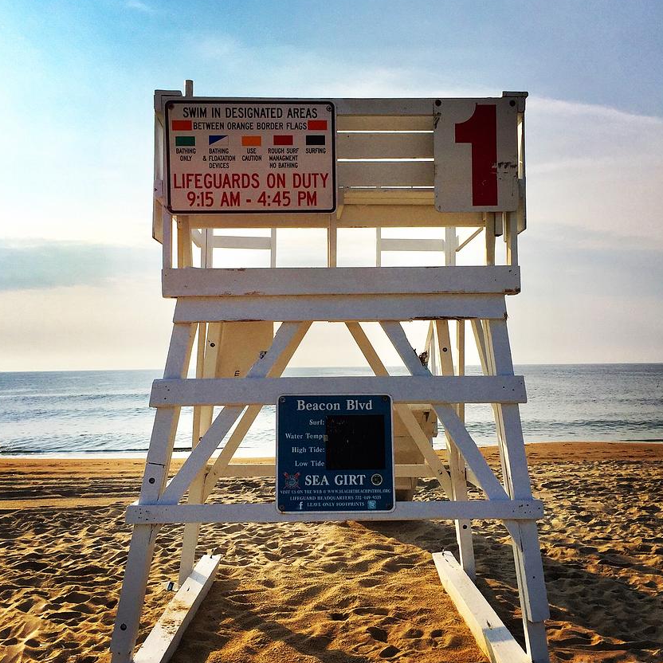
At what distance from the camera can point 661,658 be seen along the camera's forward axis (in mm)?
4186

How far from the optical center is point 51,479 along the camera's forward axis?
1266 centimetres

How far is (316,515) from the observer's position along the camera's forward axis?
11.5ft

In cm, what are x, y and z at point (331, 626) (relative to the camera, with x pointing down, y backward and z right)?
(214, -456, 0)

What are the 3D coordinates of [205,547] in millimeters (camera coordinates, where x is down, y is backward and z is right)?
(2340, -6827, -1366)

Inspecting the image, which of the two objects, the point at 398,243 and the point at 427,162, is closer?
the point at 427,162

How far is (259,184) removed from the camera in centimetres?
379

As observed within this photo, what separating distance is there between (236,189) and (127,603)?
2451 millimetres

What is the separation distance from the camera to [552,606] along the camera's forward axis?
511cm

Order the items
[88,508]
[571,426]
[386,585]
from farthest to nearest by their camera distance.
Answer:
[571,426], [88,508], [386,585]

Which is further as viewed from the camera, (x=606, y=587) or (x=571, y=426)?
(x=571, y=426)

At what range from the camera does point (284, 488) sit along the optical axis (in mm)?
3561

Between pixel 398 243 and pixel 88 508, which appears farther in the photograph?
pixel 88 508

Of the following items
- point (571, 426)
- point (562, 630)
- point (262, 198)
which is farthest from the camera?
point (571, 426)

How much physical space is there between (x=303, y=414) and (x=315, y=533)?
3903 millimetres

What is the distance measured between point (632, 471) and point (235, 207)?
1093cm

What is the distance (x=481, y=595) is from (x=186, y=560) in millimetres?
2393

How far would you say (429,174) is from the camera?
391 centimetres

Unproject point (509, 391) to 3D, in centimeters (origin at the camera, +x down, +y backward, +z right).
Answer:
(35, -367, 104)

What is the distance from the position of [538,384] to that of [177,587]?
6137cm

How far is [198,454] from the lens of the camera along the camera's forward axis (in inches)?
146

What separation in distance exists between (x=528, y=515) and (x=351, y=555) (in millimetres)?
3101

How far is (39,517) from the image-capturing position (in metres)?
8.67
